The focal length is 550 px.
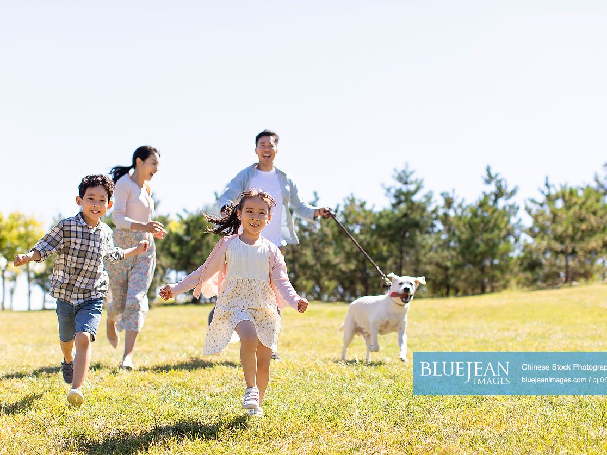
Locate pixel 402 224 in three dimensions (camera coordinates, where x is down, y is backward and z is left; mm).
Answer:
(-184, -31170, -5642)

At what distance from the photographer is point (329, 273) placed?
3327 centimetres

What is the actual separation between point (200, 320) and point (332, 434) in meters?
12.3

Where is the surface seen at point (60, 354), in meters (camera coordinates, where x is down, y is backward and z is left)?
(1.86, -7.94, 3.55)

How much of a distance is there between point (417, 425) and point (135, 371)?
3385mm

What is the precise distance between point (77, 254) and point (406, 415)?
310 cm

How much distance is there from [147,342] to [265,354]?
6.22 metres

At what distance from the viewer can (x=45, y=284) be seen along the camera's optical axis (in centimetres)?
3548

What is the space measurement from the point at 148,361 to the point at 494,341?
5727 mm

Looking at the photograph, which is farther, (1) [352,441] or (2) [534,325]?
(2) [534,325]

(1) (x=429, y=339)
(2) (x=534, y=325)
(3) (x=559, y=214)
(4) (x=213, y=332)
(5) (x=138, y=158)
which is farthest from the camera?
(3) (x=559, y=214)

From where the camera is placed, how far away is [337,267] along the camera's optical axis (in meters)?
32.6

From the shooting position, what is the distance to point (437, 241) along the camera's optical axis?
1274 inches

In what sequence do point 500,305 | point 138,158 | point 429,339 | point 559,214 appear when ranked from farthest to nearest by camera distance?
point 559,214 > point 500,305 > point 429,339 > point 138,158

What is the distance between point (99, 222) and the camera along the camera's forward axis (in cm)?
518

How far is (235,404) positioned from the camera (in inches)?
176

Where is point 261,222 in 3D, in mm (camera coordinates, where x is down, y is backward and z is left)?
(-38, -4290, 331)

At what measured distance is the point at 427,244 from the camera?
31.7 metres

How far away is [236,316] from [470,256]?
28.8m

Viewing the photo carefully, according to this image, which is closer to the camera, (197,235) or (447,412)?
(447,412)

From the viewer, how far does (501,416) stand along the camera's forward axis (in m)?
4.09

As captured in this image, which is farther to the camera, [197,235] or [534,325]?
[197,235]

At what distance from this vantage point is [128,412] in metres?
4.24
